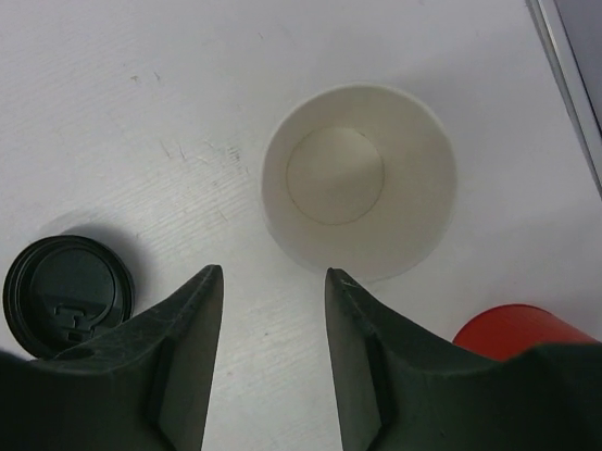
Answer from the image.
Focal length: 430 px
If your eyes travel down the frame, which of the kraft cup or the black lid is the final one they meet?
the black lid
If the black lid tows the kraft cup behind it, which way is the pair heading in the image, right or left?
left
Suppose the kraft cup got nudged directly toward the black lid. Would it move to the right or left in the image?
left
